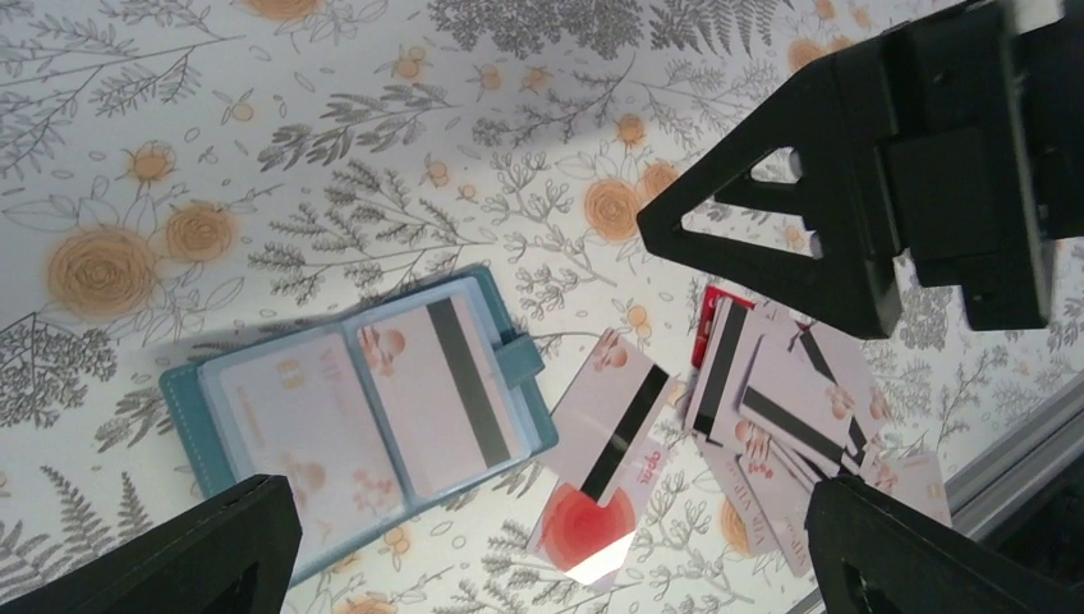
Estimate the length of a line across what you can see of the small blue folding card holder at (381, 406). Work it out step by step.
True span ≈ 15.9 cm
Edge pixels: (201, 488), (539, 355)
Span in pixels = sqrt((539 - 201)^2 + (488 - 355)^2) = 363 px
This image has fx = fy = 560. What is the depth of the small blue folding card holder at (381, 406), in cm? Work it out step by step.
Distance = focal length * true span / span in pixels = 560 * 15.9 / 363 = 24.5 cm
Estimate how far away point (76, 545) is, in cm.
22.4
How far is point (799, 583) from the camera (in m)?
0.336
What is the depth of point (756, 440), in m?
0.338
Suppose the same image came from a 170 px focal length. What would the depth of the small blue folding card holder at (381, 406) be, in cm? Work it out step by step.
Distance = focal length * true span / span in pixels = 170 * 15.9 / 363 = 7.4 cm
